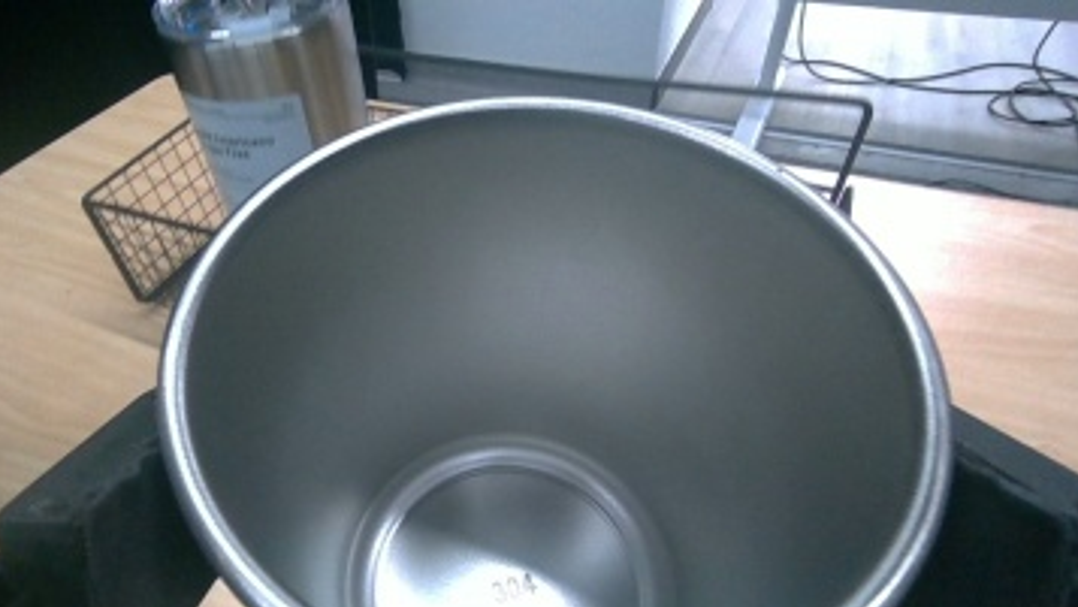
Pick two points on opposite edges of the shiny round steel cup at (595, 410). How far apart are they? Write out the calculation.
True size ≈ 8.0 cm
Opposite edges: (161, 410), (949, 410)
Size in pixels = 949 − 161 = 788 px
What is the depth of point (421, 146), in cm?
9.3
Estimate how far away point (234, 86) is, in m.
0.285
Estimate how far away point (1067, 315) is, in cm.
35.2
